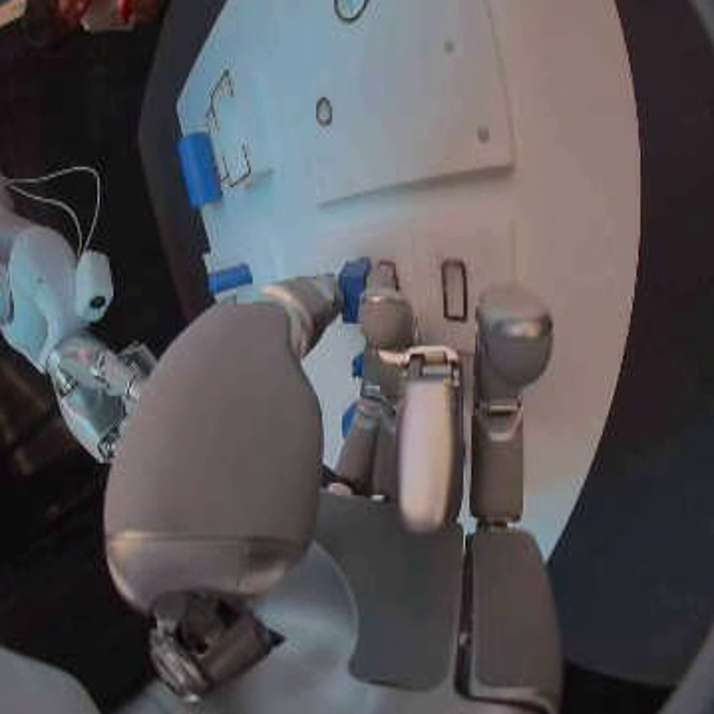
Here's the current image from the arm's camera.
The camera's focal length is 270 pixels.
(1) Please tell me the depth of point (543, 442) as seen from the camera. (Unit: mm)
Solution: 126 mm
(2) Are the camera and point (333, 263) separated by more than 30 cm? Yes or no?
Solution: no
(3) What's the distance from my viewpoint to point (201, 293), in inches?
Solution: 15.3 in
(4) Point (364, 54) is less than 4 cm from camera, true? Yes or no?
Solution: no
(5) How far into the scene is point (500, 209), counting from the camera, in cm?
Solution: 9.8 cm
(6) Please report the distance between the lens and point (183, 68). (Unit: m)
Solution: 0.188 m
